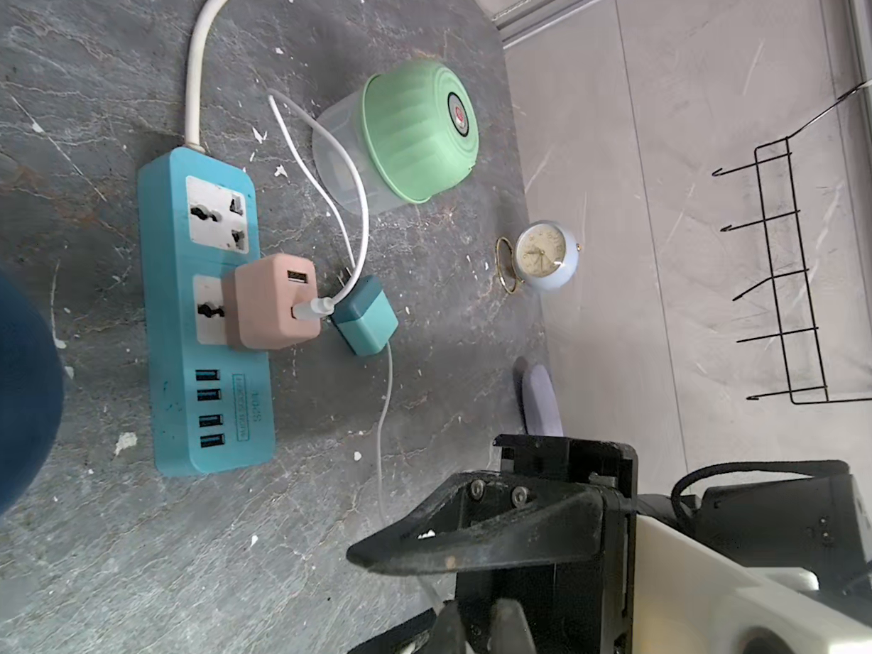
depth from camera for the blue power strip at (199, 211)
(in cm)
Roughly 25.2 cm
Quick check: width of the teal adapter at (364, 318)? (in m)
Roughly 0.044 m
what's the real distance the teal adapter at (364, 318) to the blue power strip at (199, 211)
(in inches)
Roughly 5.1 in
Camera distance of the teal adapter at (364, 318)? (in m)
Roughly 0.357 m
